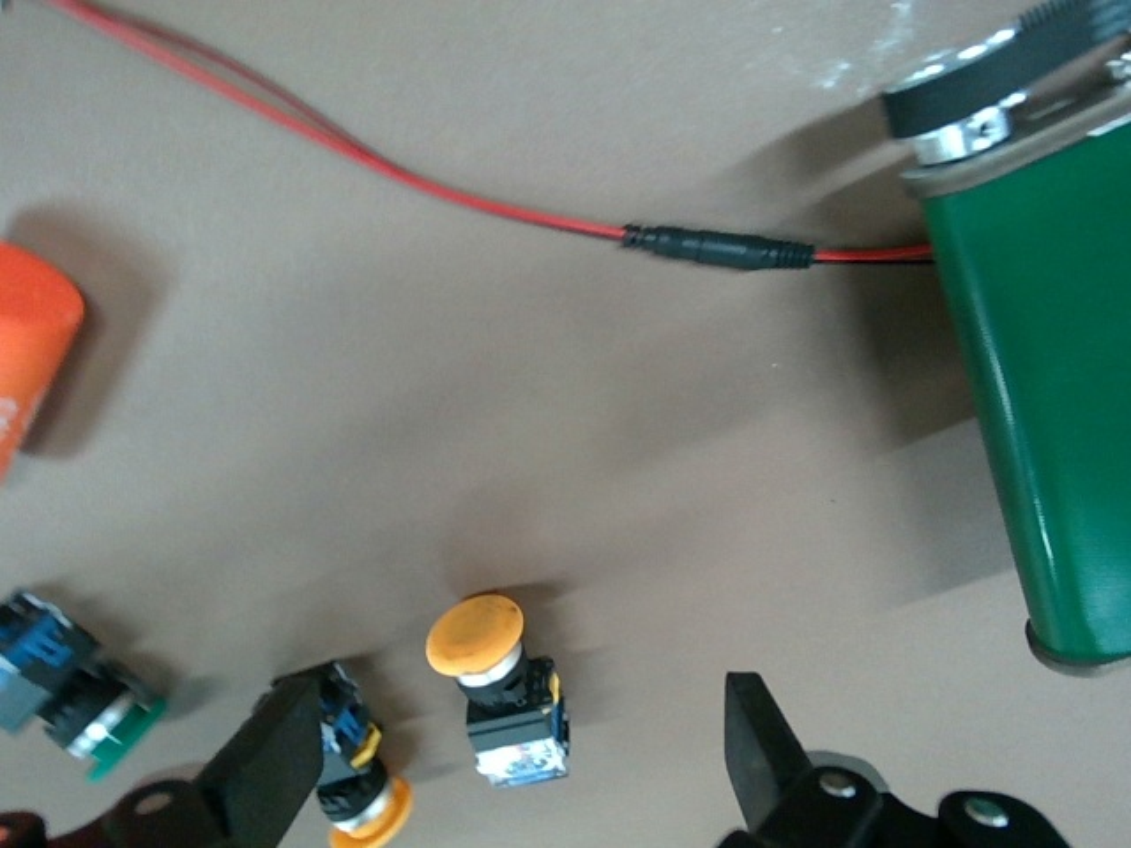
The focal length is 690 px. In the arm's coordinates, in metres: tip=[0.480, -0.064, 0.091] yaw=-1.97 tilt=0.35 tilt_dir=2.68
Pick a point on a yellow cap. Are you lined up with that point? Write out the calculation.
Yellow cap: at (472, 636)
Where the gripper would land: (548, 482)
Error right in the image ≈ -0.029 m
Error up in the image ≈ -0.051 m
Image right, in the arm's axes = (cos(yaw), sin(yaw)) = (cos(-1.97), sin(-1.97)) = (-0.389, -0.921)
Image up, in the arm's axes = (-sin(yaw), cos(yaw)) = (0.921, -0.389)
Move = error right * image right + error up * image up = -0.029 * (-0.389, -0.921) + (-0.051) * (0.921, -0.389) = (-0.036, 0.047) m
New position = tip + move = (0.480, -0.064) + (-0.036, 0.047) = (0.444, -0.017) m
Length of the move = sqrt((-0.036)^2 + 0.047^2) = 0.059 m
Lined up (within 0.02 m)? 0.059 >= 0.02, so no
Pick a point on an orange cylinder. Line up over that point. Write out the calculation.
Orange cylinder: at (41, 304)
Where the gripper would land: (548, 482)
Error right in the image ≈ -0.153 m
Error up in the image ≈ 0.077 m
Image right, in the arm's axes = (cos(yaw), sin(yaw)) = (cos(-1.97), sin(-1.97)) = (-0.389, -0.921)
Image up, in the arm's axes = (-sin(yaw), cos(yaw)) = (0.921, -0.389)
Move = error right * image right + error up * image up = -0.153 * (-0.389, -0.921) + 0.077 * (0.921, -0.389) = (0.130, 0.111) m
New position = tip + move = (0.480, -0.064) + (0.130, 0.111) = (0.610, 0.047) m
Length of the move = sqrt(0.130^2 + 0.111^2) = 0.171 m
Lined up before the move (within 0.02 m)? 0.171 >= 0.02, so no
